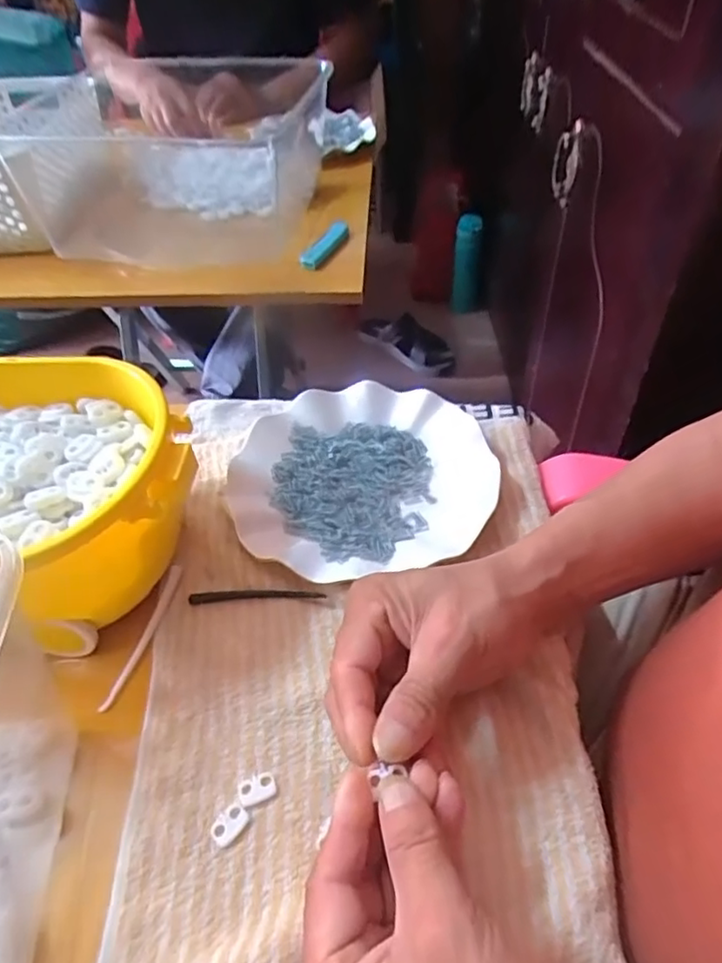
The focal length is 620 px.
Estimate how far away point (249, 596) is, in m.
0.38
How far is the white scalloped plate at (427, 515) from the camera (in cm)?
44.5
